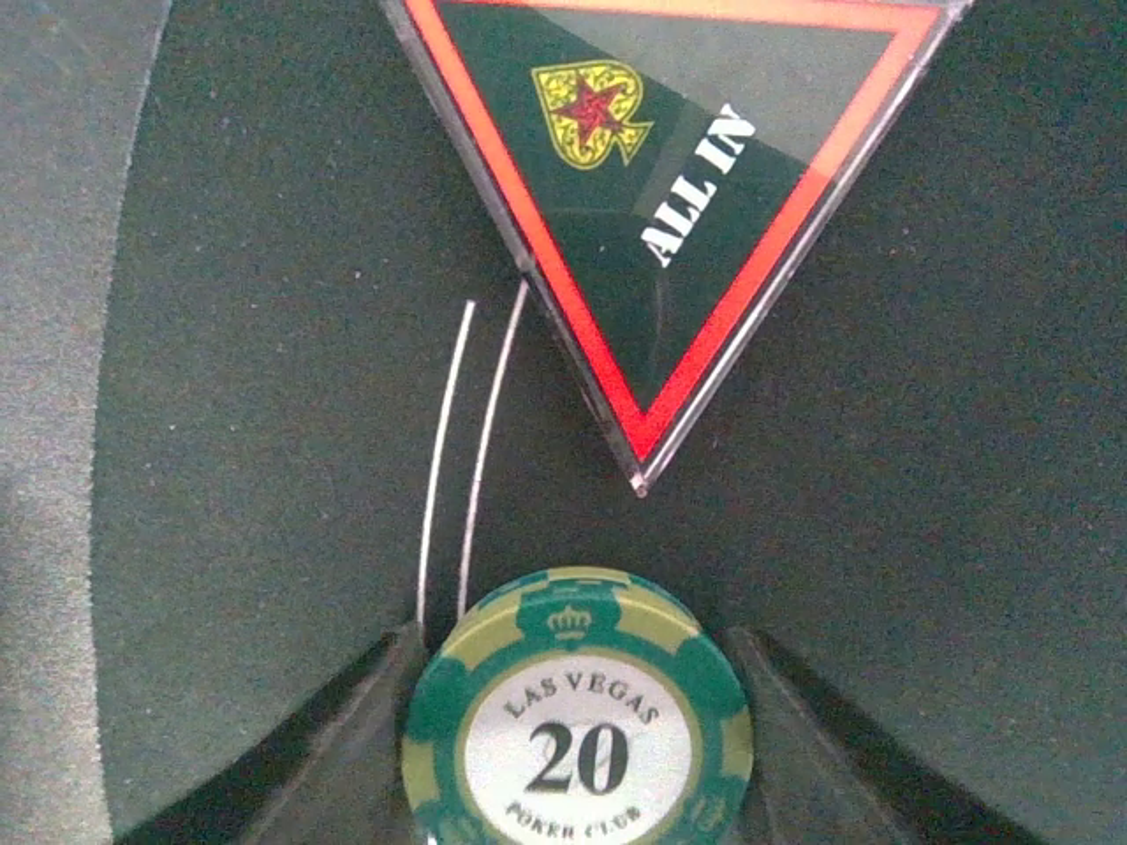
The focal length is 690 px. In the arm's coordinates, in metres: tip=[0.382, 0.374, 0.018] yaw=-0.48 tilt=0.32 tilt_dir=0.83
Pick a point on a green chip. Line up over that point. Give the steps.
Green chip: at (581, 713)
Spot straight below the gripper: (576, 664)
Error right in the picture ≈ 0.000 m
Error up in the picture ≈ 0.003 m
Picture right, in the arm's axes = (cos(yaw), sin(yaw)) = (cos(-0.48), sin(-0.48)) = (0.887, -0.462)
Picture up, in the arm's axes = (-sin(yaw), cos(yaw)) = (0.462, 0.887)
Move = error right × picture right + error up × picture up = 0.000 × (0.887, -0.462) + 0.003 × (0.462, 0.887) = (0.001, 0.003) m
Target = tip + move = (0.382, 0.374) + (0.001, 0.003) = (0.383, 0.377) m
Distance to move = √(0.001² + 0.003²) = 0.003 m
Lined up before the move (within 0.02 m)? 0.003 < 0.02, so yes
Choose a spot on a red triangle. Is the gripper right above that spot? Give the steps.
Red triangle: at (691, 370)
Spot straight below the gripper: (576, 664)
Error right in the picture ≈ 0.014 m
Error up in the picture ≈ 0.041 m
Picture right, in the arm's axes = (cos(yaw), sin(yaw)) = (cos(-0.48), sin(-0.48)) = (0.887, -0.462)
Picture up, in the arm's axes = (-sin(yaw), cos(yaw)) = (0.462, 0.887)
Move = error right × picture right + error up × picture up = 0.014 × (0.887, -0.462) + 0.041 × (0.462, 0.887) = (0.031, 0.030) m
Target = tip + move = (0.382, 0.374) + (0.031, 0.030) = (0.413, 0.404) m
Distance to move = √(0.031² + 0.030²) = 0.043 m
Lined up (within 0.02 m)? 0.043 ≥ 0.02, so no
